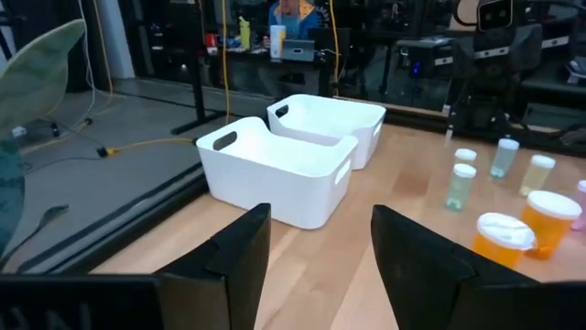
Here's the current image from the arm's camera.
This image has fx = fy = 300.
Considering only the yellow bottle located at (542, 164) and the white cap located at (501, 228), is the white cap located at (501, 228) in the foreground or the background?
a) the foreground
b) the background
a
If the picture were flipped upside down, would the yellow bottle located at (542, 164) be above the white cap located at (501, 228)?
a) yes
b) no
b
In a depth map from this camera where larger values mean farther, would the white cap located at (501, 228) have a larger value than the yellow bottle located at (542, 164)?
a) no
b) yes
a
